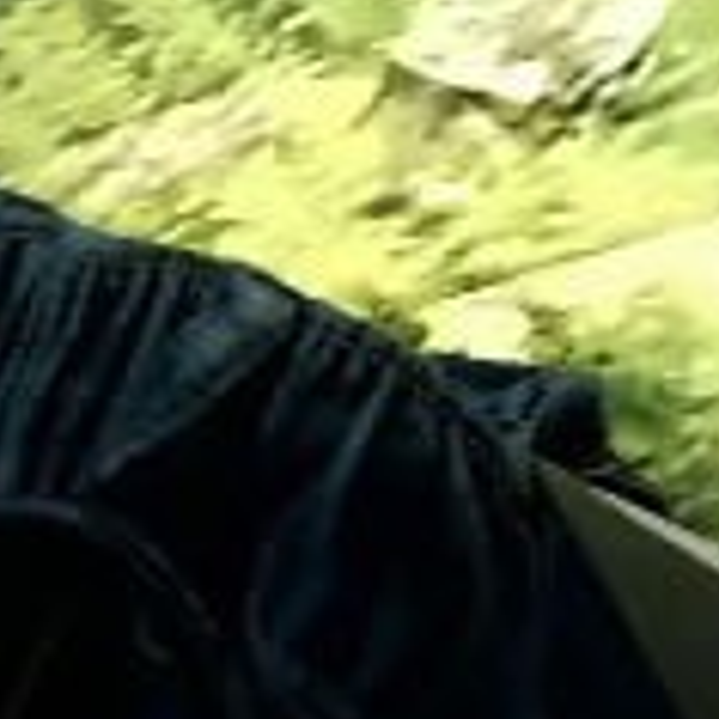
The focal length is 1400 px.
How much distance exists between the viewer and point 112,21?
10.67 inches

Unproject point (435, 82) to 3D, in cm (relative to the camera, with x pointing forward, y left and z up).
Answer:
(27.2, -1.5, 5.4)

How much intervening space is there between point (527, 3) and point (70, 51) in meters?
0.090

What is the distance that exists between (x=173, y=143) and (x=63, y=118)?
0.073ft

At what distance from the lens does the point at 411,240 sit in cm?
27.2

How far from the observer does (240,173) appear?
0.272 metres

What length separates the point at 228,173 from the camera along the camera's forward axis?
272 mm

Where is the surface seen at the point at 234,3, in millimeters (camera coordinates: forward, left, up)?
(271, 24, 70)

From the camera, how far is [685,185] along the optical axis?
0.272m

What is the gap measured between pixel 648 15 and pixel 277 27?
0.235 ft

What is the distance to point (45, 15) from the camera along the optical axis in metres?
0.271

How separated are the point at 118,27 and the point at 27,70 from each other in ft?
0.066

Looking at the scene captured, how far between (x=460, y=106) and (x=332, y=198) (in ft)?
0.100

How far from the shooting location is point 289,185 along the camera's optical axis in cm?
27.2

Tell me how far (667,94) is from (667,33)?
0.012 meters

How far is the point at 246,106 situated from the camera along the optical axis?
27.2 cm

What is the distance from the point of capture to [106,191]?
27.2 cm

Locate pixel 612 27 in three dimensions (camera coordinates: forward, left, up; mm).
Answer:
(271, -49, 64)
